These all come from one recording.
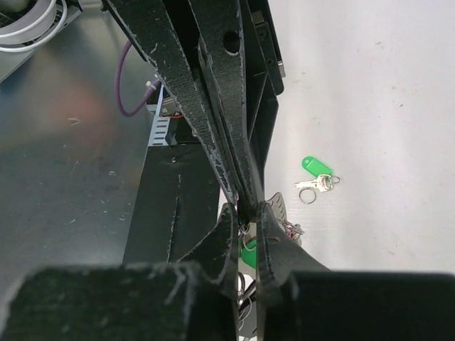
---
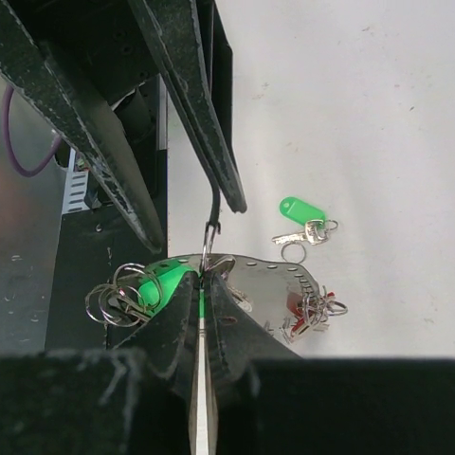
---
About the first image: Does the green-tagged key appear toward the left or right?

Right

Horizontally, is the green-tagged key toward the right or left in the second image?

Right

